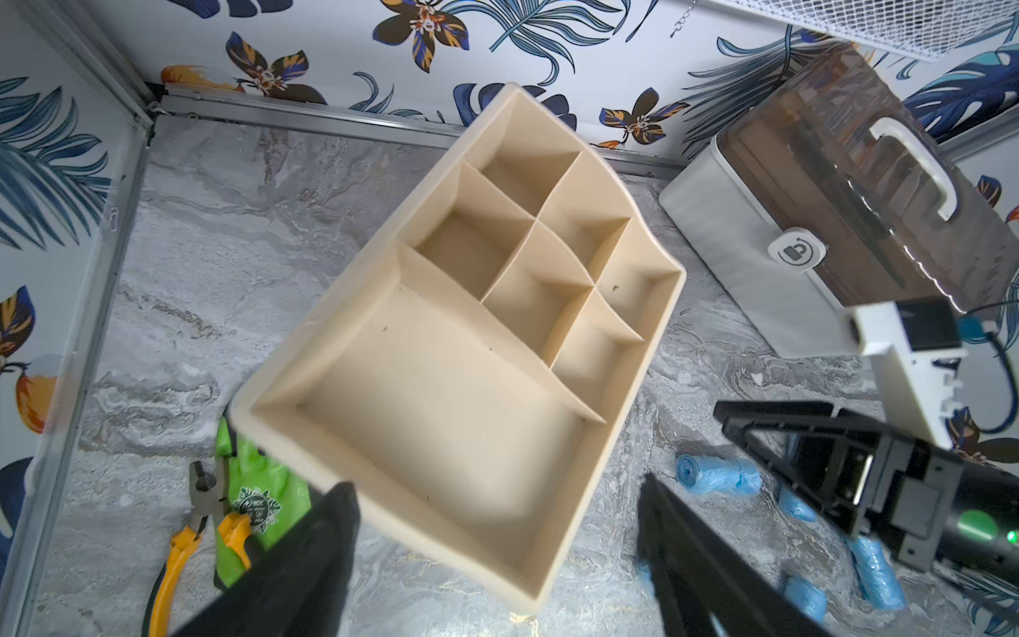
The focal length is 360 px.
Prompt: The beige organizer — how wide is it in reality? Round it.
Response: 21 centimetres

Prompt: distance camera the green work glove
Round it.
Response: 35 centimetres

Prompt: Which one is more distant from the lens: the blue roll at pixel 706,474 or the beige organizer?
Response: The blue roll

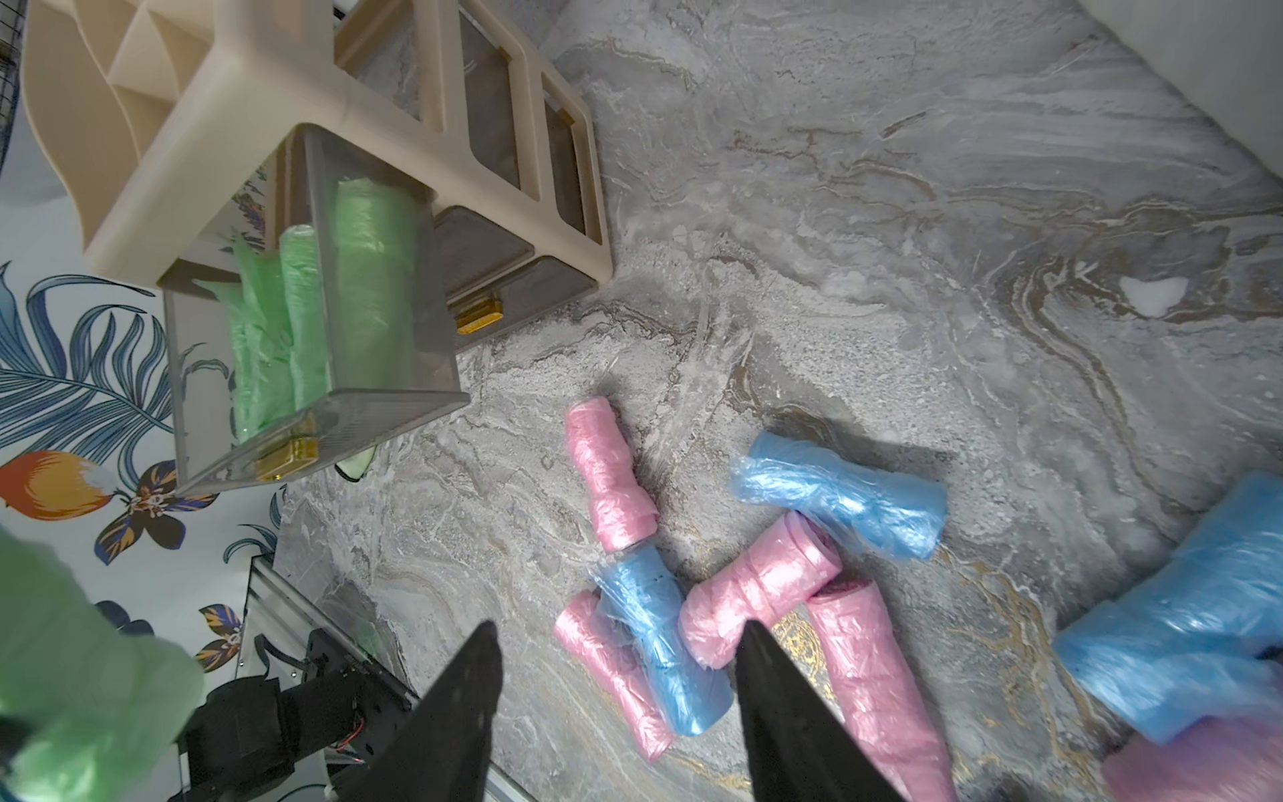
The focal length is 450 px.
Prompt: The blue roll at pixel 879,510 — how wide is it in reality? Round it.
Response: 4 centimetres

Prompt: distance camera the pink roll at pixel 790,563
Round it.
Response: 24 centimetres

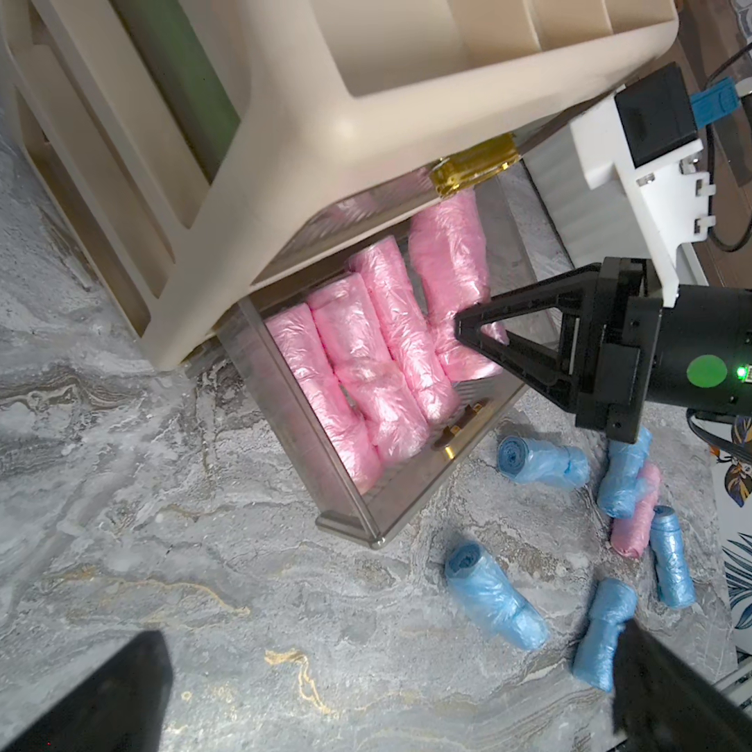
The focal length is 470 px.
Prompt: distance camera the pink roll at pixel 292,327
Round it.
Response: 24 centimetres

